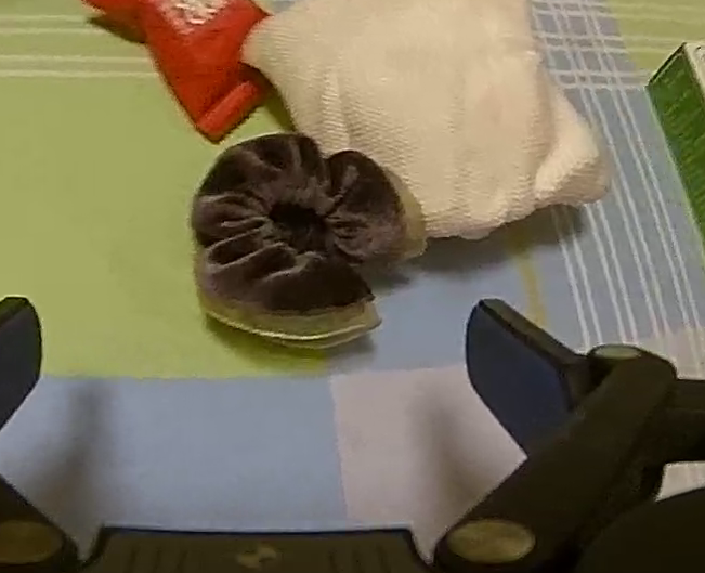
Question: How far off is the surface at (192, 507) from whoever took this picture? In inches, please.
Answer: 8.3

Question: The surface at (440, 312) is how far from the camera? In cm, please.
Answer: 25.0

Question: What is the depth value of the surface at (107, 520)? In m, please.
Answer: 0.202

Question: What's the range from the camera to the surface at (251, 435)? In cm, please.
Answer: 22.1

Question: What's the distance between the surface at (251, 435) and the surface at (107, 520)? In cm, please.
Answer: 4.6

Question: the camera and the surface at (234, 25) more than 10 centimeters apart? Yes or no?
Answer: Yes

